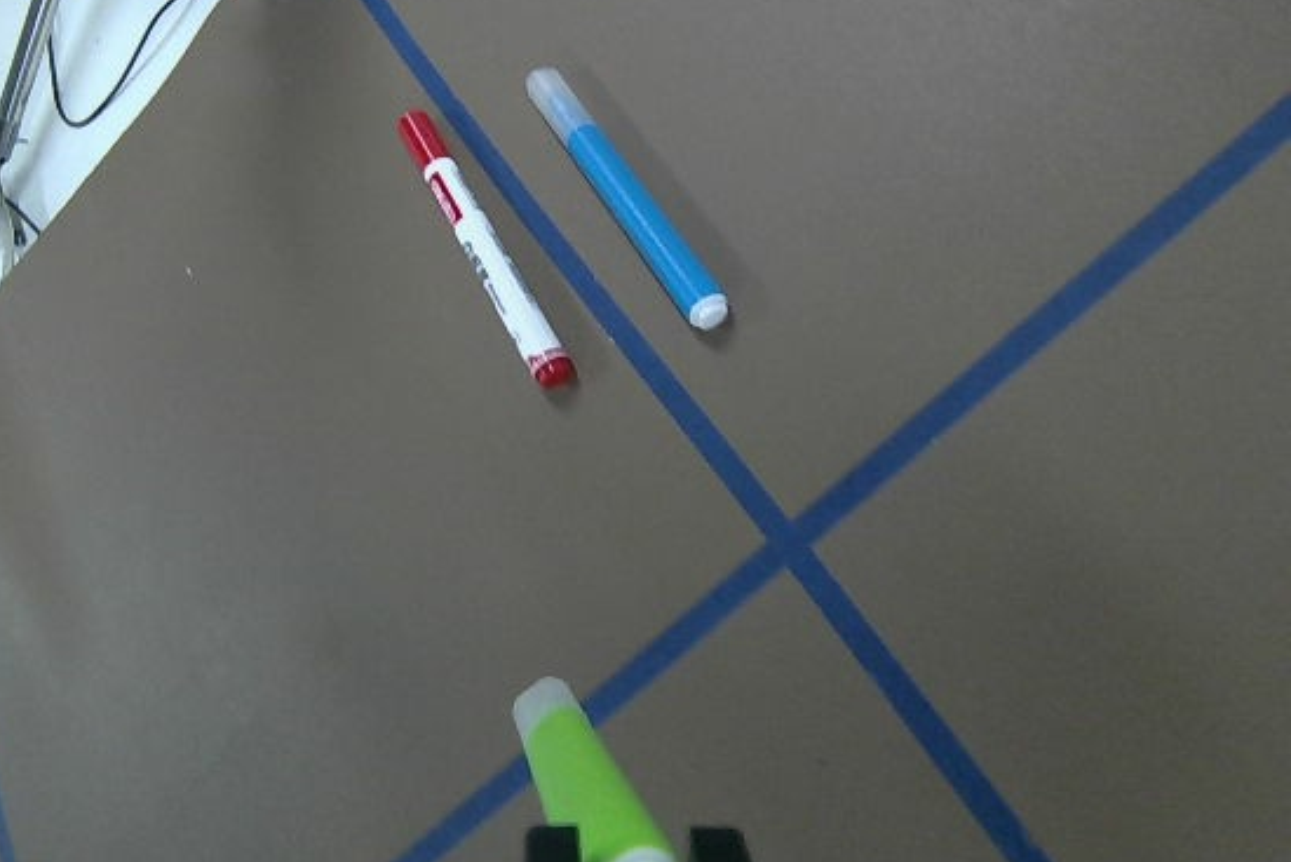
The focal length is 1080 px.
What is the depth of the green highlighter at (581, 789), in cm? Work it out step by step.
Physical span ≈ 1.5 cm
Opposite edges: (545, 813), (617, 767)
Span in pixels = sqrt((617 - 545)^2 + (813 - 767)^2) = 85 px
Distance = focal length * physical span / span in pixels = 1080 * 1.5 / 85 = 19.1 cm
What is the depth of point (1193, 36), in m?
0.330
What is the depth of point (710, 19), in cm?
42.3
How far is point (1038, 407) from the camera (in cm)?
32.9
